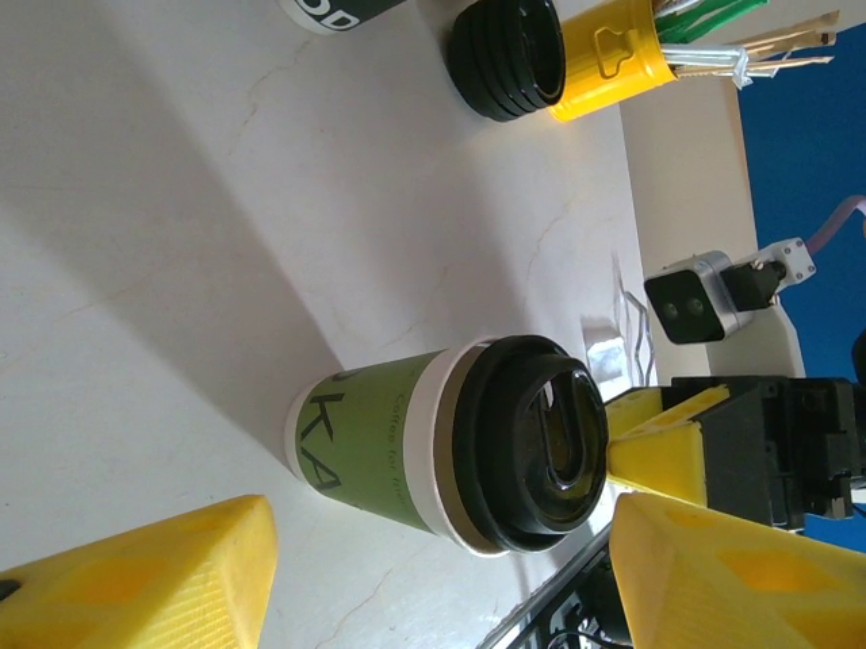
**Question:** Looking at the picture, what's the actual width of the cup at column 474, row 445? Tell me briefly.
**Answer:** Roughly 7 centimetres.

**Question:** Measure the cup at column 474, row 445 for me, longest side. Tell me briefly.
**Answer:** Estimated 15 centimetres.

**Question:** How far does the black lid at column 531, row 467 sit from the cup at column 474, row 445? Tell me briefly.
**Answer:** About 2 centimetres, straight-line.

